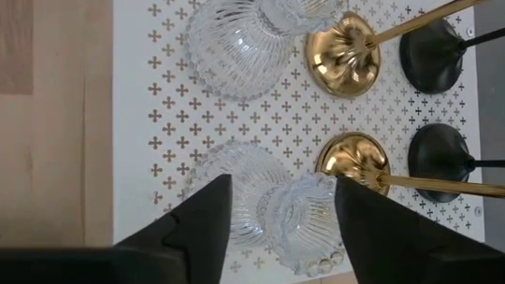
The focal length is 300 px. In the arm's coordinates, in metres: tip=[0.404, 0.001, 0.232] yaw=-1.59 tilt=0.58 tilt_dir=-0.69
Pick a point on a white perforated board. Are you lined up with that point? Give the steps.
White perforated board: at (162, 126)
Spot straight below the gripper: (220, 176)
Gap right in the image ≈ -0.037 m
Gap up in the image ≈ 0.029 m
Image right, in the arm's axes = (cos(yaw), sin(yaw)) = (cos(-1.59), sin(-1.59)) = (-0.019, -1.000)
Image up, in the arm's axes = (-sin(yaw), cos(yaw)) = (1.000, -0.019)
Move = gap right × image right + gap up × image up = -0.037 × (-0.019, -1.000) + 0.029 × (1.000, -0.019) = (0.030, 0.036) m
Goal = tip + move = (0.404, 0.001) + (0.030, 0.036) = (0.434, 0.037) m
Distance to move = √(0.030² + 0.036²) = 0.047 m
Lined up (within 0.02 m)? 0.047 ≥ 0.02, so no
